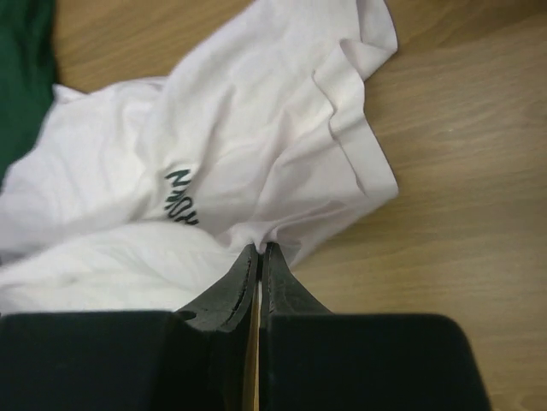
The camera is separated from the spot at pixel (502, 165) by 23.6 centimeters.
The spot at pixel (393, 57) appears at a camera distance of 25.2 centimeters.
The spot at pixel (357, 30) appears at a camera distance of 24.8 centimeters.
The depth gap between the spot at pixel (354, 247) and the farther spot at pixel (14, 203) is 14.9 centimeters.
